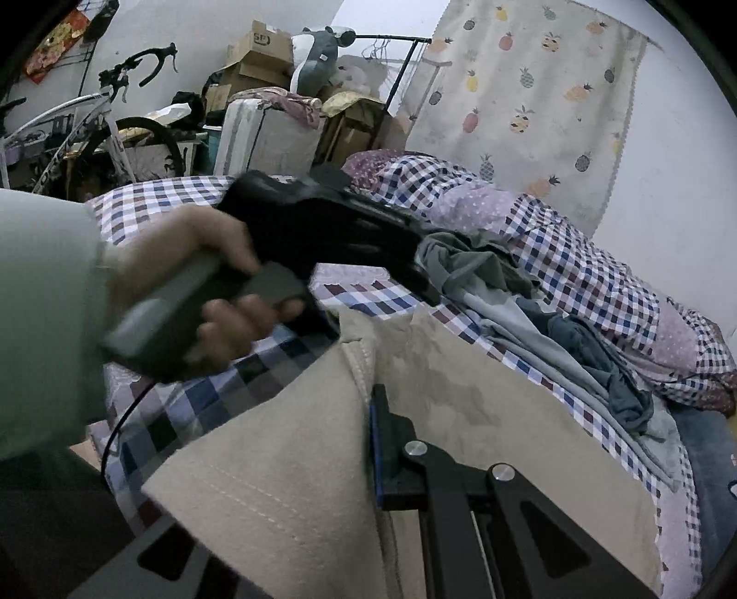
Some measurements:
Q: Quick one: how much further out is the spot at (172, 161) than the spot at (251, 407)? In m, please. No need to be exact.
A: Approx. 0.81 m.
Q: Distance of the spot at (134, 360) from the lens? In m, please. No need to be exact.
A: Approx. 0.09 m.
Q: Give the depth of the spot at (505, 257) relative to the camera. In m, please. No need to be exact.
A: Approx. 0.61 m.
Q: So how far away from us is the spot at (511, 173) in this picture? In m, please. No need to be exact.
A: Approx. 1.09 m.
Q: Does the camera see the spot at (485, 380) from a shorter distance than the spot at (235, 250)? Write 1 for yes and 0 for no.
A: 0
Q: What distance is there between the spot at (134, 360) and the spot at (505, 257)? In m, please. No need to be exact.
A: Approx. 0.70 m.
